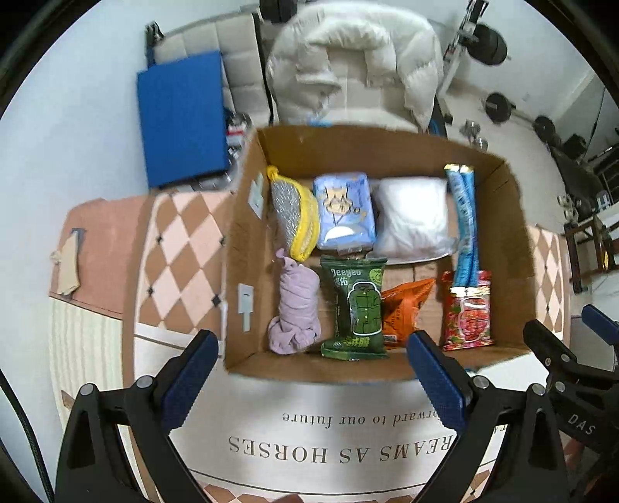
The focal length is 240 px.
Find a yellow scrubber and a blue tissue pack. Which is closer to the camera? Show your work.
Yellow scrubber: at (296, 217), depth ~ 25.4 cm
Blue tissue pack: at (344, 211), depth ~ 28.3 cm
Depths: 25.4 < 28.3
Closer: yellow scrubber
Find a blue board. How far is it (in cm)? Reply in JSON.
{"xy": [182, 116], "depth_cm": 54.6}
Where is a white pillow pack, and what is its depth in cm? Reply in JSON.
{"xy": [412, 215], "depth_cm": 25.4}
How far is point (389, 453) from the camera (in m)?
0.245
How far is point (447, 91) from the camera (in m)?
1.330
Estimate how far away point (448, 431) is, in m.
0.248
